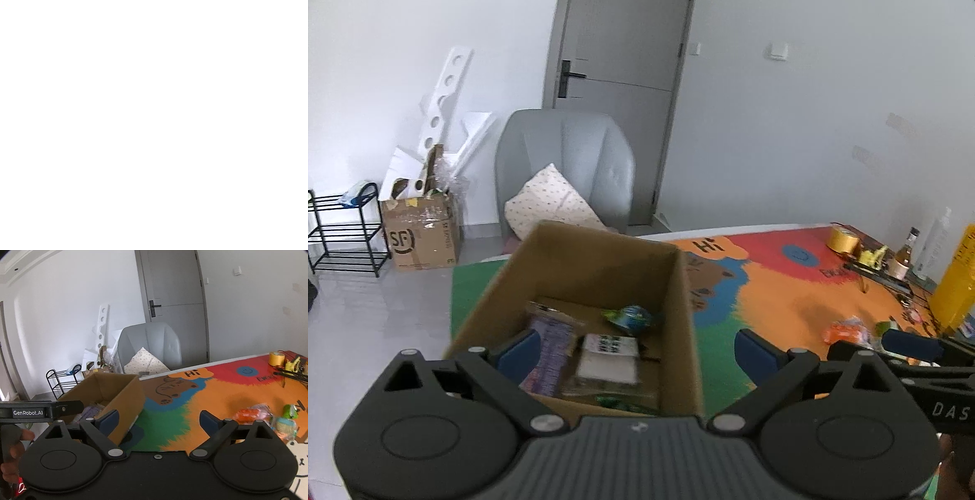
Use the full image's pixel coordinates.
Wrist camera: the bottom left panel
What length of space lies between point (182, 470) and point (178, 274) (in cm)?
209.0

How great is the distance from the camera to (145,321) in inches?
70.37

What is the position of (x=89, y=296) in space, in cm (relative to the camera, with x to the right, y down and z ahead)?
(-91.0, -106.7, 153.3)

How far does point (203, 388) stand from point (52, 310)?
7.306 ft

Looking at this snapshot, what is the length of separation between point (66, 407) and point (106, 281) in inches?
76.38

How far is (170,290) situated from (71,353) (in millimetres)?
1642

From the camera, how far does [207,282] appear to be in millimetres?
1532

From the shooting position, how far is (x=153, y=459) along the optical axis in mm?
53

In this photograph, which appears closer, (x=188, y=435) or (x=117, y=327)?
(x=188, y=435)

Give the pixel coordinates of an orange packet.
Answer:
(248, 415)

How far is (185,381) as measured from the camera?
485 mm

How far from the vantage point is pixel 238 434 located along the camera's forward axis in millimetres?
77

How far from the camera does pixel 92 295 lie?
153.8 cm

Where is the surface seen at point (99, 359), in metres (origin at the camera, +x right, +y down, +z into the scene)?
(-0.730, -0.218, 1.657)

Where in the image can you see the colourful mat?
(211, 392)

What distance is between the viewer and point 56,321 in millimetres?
1578

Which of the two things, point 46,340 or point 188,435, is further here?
point 46,340

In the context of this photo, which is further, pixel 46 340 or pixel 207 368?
pixel 46 340

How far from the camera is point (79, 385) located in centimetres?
34.3
